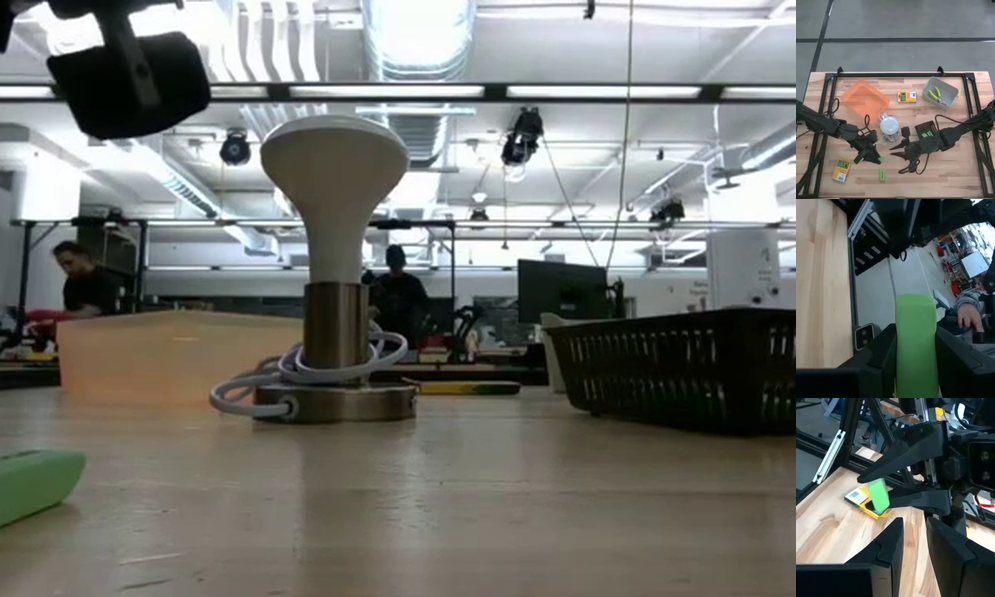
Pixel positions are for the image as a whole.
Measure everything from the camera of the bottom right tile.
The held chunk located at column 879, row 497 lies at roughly 5in from the camera.
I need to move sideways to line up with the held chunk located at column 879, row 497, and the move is 1in to the left.
